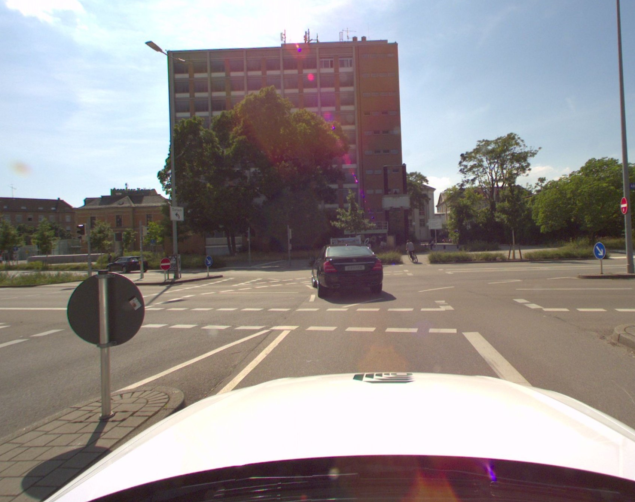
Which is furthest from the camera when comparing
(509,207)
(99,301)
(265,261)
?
(265,261)

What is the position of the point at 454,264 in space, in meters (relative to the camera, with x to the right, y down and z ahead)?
(9.91, 0.95, 24.94)

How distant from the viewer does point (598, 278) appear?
11.2 meters

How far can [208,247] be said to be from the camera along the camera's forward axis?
58.5 metres

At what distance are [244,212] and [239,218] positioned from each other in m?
1.67

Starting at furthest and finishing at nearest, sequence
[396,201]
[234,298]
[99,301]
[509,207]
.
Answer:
[396,201]
[509,207]
[234,298]
[99,301]

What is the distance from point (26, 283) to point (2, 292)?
3.76 m

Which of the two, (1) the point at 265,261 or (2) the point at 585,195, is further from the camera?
(1) the point at 265,261

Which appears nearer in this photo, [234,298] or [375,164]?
[234,298]

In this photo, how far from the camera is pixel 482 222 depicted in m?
54.3

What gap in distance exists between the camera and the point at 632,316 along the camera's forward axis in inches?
216

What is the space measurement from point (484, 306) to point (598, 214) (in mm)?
26876

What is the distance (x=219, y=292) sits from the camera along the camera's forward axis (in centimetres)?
1350

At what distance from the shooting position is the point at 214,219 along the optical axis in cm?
3868

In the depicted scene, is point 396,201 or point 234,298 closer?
point 234,298

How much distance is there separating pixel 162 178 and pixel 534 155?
2081 inches

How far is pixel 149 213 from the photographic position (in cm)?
8604

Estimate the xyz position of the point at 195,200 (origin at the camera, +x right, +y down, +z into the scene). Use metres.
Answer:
(-13.98, -5.89, 45.66)

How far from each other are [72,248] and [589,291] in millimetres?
89997

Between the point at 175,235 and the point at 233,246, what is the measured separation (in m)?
9.58

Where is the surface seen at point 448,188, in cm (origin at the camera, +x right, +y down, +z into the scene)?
(2378, -1115, 6233)

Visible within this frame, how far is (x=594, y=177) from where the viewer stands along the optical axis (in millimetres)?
27196

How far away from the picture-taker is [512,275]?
546 inches
